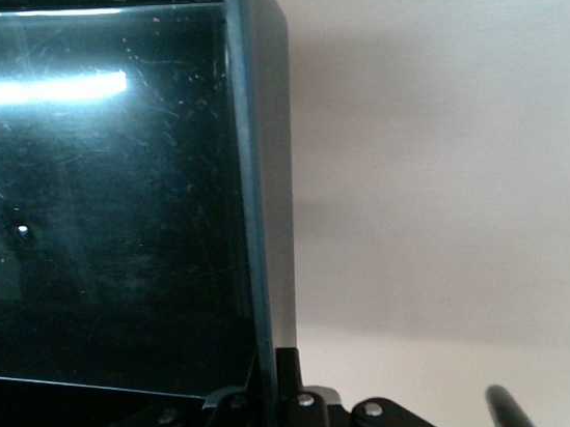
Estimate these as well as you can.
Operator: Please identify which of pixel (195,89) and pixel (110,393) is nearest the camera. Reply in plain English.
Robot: Between pixel (195,89) and pixel (110,393), the one that comes first in depth is pixel (195,89).
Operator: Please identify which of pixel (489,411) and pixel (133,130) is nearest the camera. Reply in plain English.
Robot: Between pixel (489,411) and pixel (133,130), the one that comes first in depth is pixel (133,130).
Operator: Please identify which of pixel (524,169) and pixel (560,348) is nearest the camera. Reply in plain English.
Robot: Between pixel (524,169) and pixel (560,348), the one that comes first in depth is pixel (524,169).
